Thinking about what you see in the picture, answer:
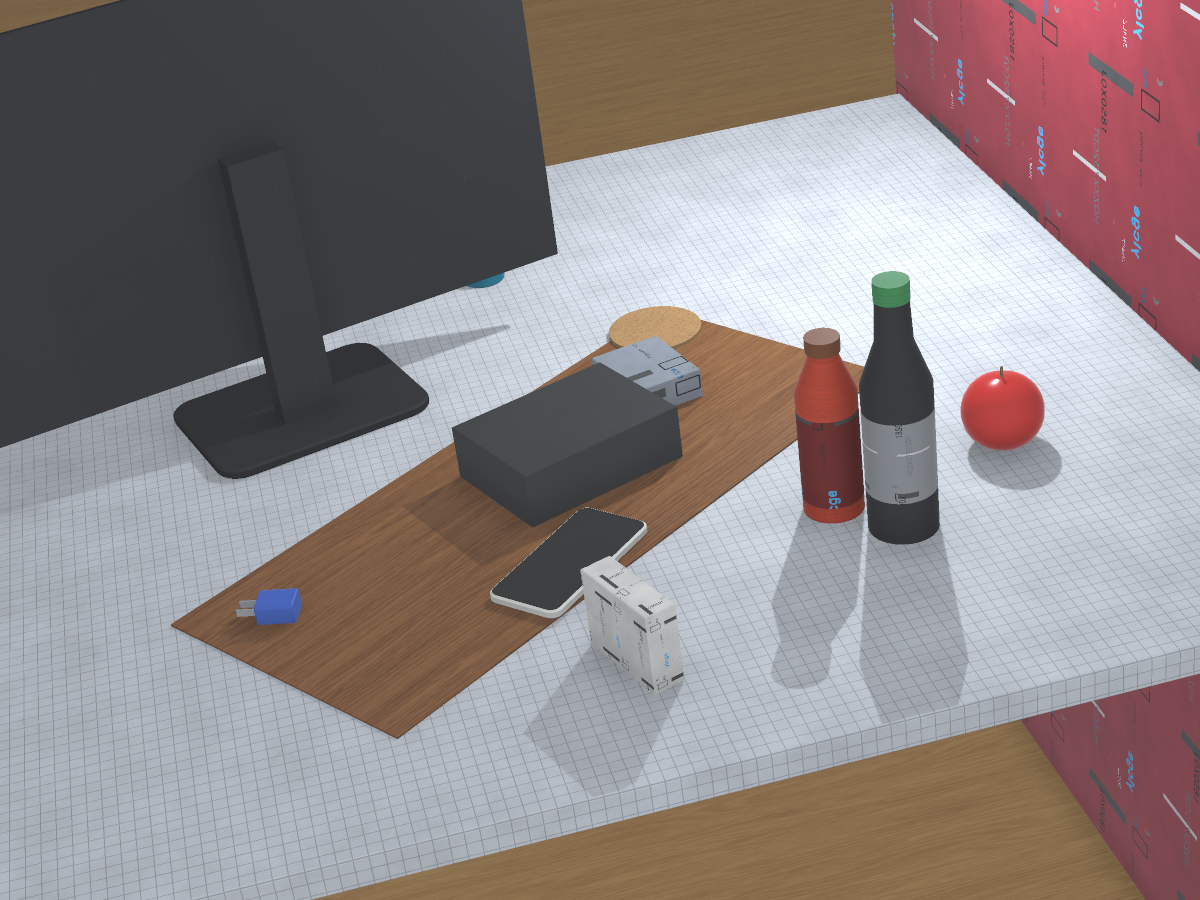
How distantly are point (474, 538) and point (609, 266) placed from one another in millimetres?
530

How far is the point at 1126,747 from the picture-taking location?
2343 millimetres

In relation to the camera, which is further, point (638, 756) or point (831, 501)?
point (831, 501)

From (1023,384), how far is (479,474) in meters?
0.485

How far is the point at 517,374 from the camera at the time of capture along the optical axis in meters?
2.099

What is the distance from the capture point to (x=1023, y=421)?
183.1cm

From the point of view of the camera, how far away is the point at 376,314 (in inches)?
81.79

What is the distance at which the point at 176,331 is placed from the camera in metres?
1.979

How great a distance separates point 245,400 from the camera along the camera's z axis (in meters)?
2.098

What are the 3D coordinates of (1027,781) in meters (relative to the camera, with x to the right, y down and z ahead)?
(0.521, 0.404, 2.585)

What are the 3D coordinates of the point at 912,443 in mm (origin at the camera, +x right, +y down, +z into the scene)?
(252, -5, 1714)

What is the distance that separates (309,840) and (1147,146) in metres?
0.998

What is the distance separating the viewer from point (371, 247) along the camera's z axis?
204.5cm

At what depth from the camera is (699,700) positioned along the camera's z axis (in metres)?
1.615

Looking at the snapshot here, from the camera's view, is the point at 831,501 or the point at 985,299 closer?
the point at 831,501

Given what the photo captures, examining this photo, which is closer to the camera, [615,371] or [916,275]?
[615,371]

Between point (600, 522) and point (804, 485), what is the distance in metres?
0.178
